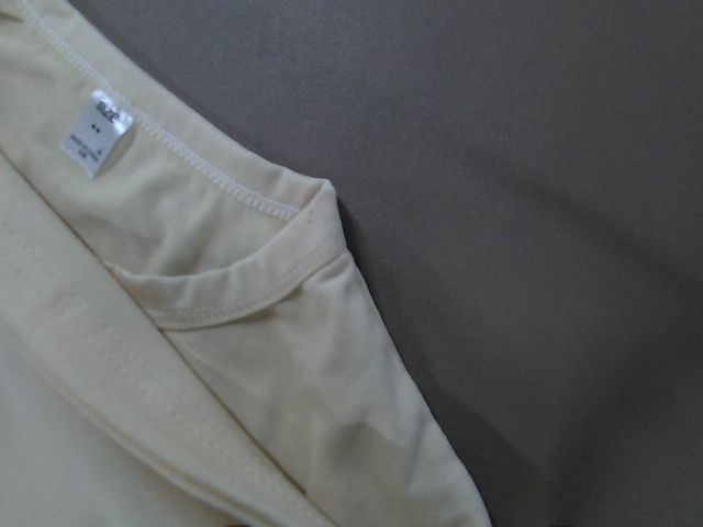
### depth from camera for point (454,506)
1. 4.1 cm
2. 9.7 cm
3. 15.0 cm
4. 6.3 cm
3. 15.0 cm

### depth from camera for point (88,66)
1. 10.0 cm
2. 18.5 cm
2. 18.5 cm

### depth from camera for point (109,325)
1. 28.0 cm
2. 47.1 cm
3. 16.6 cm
3. 16.6 cm

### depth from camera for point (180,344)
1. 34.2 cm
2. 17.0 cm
2. 17.0 cm

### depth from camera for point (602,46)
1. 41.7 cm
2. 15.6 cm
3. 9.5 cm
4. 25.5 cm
2. 15.6 cm

